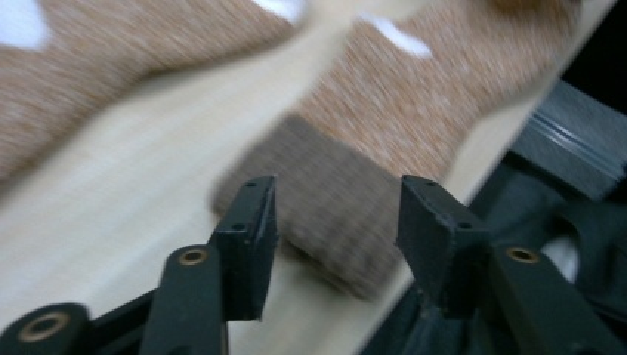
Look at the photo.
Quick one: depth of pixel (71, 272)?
125 millimeters
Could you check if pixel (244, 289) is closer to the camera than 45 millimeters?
No
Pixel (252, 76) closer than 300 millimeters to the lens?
Yes
